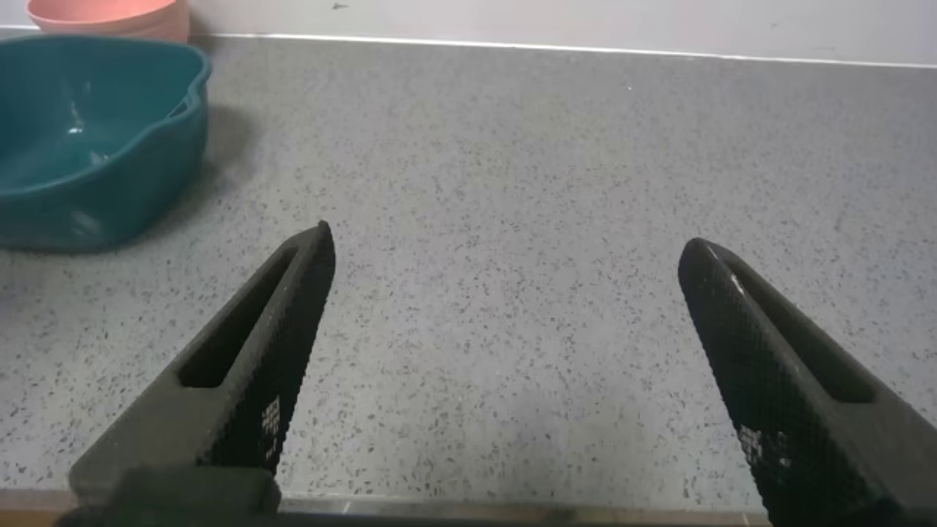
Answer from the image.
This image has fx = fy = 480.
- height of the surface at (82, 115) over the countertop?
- Its height is 21 millimetres.
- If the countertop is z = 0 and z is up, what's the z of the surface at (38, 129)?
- It's 20 millimetres up.
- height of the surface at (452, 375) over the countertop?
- Its height is 0 millimetres.
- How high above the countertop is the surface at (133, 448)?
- Its height is 176 millimetres.
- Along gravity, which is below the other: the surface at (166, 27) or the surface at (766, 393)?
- The surface at (166, 27) is lower.
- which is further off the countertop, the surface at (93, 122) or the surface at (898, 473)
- The surface at (898, 473) is higher.
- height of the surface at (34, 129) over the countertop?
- It's 21 millimetres up.
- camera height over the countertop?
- The camera is at 242 millimetres.
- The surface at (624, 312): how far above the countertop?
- It's 0 millimetres up.
